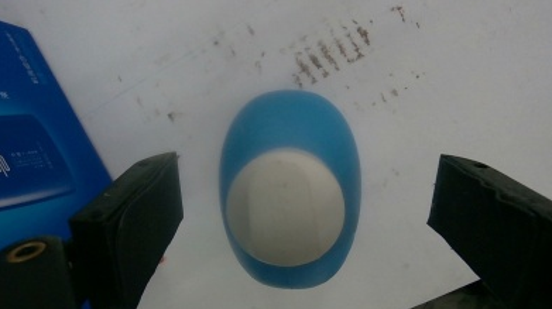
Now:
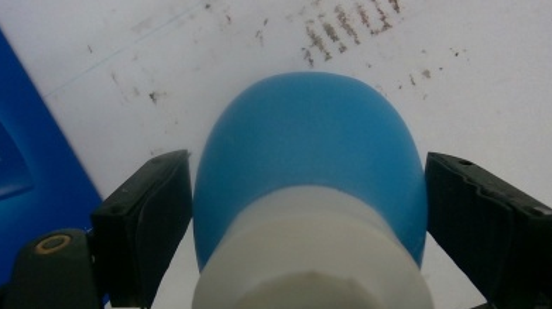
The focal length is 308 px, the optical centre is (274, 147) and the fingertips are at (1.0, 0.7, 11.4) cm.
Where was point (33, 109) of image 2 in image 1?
[72, 128]
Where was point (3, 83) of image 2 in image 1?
[51, 107]
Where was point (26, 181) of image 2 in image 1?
[69, 185]
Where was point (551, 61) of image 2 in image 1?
[493, 80]
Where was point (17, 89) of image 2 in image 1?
[61, 112]
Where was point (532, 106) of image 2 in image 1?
[482, 117]
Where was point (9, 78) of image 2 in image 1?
[54, 103]
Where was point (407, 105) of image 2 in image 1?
[380, 118]
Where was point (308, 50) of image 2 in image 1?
[298, 75]
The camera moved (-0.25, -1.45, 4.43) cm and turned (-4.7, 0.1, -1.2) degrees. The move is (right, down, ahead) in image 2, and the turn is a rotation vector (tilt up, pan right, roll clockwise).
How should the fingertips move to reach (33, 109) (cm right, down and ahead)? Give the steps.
Match in image 1: (72, 128)
Lens distortion: small
Without the rotation = (72, 128) rotated by (4.7, -0.1, 1.2) degrees = (70, 98)
Parallax in x = 70 − 33 = 37 px
Pixels from centre = 70 − 274 = -204 px
Depth = (focal length × move right − pixels from centre × move ahead) / parallax = (308 × (-0.25) − (-204) × 4.43) / 37 = (-77 − (-903.72)) / 37 = 826.72 / 37 = 22.3 cm
Right of the camera ≈ -17.7 cm
Down from the camera ≈ -2.8 cm
Offset = (right, down, depth) − fingertips = (-17.7, -2.8, 22.3) − (1.0, 0.7, 11.4) = (-18.7, -3.5, 10.9) cm
Would closing now pinch that exact spot? no
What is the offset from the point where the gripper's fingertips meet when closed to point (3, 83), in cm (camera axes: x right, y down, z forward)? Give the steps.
Match in image 1: (51, 107)
Lens distortion: small
Without the rotation = (51, 107) rotated by (4.7, -0.1, 1.2) degrees = (48, 76)
Parallax in x = 48 − 3 = 45 px
Pixels from centre = 48 − 274 = -226 px
Depth = (focal length × move right − pixels from centre × move ahead) / parallax = (308 × (-0.25) − (-226) × 4.43) / 45 = (-77 − (-1001.18)) / 45 = 924.18 / 45 = 20.5 cm
Right of the camera ≈ -18.3 cm
Down from the camera ≈ -4.3 cm
Offset = (right, down, depth) − fingertips = (-18.3, -4.3, 20.5) − (1.0, 0.7, 11.4) = (-19.3, -5.0, 9.1) cm
Would closing now pinch that exact spot? no
